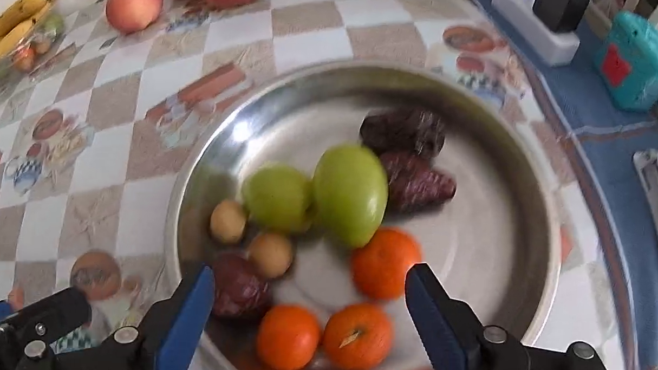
Moving the green fruit @ (349, 183) horizontally to reach the metal bowl @ (490, 244): right or left?
Right.
In the robot's view, is the green fruit @ (349, 183) narrower than 20 mm? (yes/no)
No.
Down or up in the picture: which way must the green fruit @ (349, 183) go to end up at the metal bowl @ (490, 244)?
Down.
